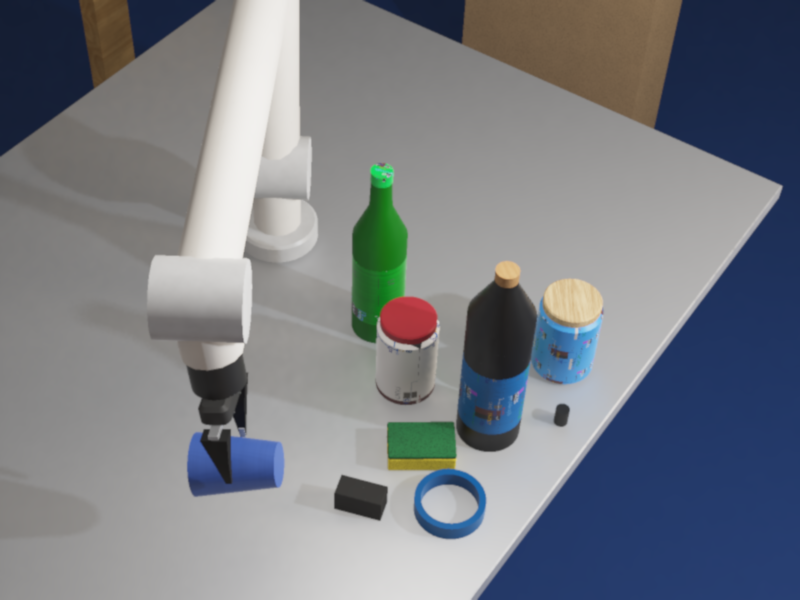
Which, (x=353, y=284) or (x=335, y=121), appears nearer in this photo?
(x=353, y=284)

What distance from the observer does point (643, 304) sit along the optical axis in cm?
204.8

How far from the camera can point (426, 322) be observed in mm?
1818

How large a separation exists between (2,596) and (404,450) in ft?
1.76

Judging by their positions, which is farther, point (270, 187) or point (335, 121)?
point (335, 121)

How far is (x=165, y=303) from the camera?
57.00 inches

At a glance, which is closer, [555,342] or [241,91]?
[241,91]

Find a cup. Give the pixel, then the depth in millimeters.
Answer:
(246, 464), 1603 millimeters

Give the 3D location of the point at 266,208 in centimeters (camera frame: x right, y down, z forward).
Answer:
(-19.8, -13.6, 203.2)

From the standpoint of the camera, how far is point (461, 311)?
202.7cm

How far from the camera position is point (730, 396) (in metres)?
2.99

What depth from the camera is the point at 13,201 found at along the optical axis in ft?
7.07

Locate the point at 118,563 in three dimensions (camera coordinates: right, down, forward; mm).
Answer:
(-354, 331, 1720)

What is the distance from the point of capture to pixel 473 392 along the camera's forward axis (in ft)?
5.83

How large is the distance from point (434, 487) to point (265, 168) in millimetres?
523

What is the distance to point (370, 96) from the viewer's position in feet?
7.73

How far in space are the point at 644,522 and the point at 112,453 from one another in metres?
1.30

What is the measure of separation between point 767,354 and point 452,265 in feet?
4.10
